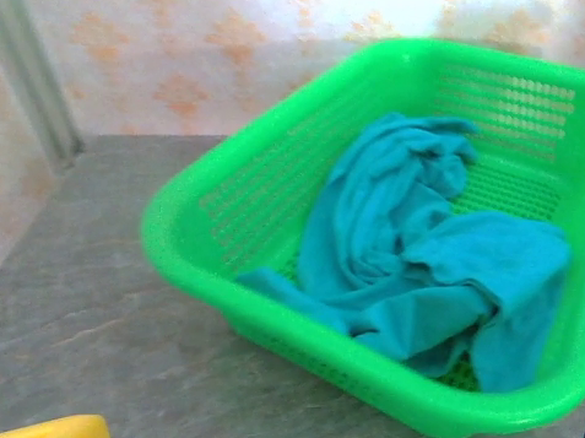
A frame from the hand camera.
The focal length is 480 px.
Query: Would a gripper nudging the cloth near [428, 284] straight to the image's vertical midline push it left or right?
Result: left
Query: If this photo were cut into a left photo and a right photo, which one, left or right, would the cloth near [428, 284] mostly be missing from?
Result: left
